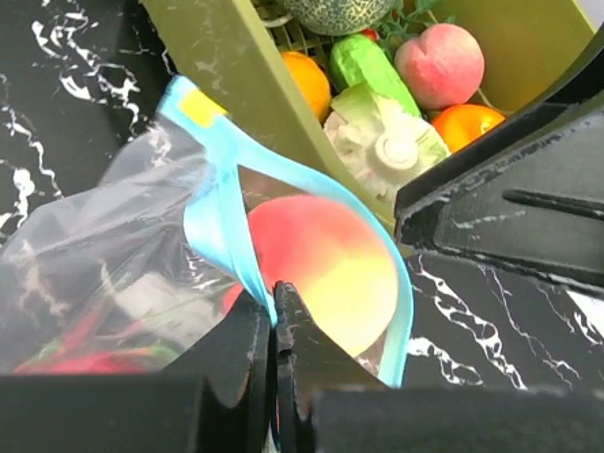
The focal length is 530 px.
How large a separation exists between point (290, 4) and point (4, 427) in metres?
0.422

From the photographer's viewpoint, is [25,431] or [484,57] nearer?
[25,431]

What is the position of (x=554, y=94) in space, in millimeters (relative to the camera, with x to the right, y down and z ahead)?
(87, -45, 185)

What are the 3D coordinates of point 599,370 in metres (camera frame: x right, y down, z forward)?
(0.287, 0.139, 0.518)

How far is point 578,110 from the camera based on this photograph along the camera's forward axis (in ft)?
0.498

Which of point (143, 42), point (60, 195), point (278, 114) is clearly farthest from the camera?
point (143, 42)

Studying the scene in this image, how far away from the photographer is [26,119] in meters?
0.385

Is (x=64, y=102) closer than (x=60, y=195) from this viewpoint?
No

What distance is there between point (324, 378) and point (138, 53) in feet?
1.371

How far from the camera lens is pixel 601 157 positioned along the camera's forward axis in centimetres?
15.4

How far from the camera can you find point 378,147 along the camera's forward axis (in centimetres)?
36.9

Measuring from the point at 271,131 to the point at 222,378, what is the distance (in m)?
0.238

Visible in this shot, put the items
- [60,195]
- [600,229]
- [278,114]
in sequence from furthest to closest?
[60,195] → [278,114] → [600,229]

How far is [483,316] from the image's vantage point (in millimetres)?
486

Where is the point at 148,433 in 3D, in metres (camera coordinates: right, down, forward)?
(-0.011, 0.015, 0.038)

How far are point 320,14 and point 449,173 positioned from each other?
265mm

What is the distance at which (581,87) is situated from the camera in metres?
0.181

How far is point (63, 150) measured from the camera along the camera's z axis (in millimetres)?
388

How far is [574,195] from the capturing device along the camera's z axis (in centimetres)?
15.9

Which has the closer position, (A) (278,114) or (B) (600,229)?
(B) (600,229)

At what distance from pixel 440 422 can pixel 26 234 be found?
358 mm

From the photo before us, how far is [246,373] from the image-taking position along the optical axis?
86 millimetres

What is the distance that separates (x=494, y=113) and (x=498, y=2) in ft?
0.308
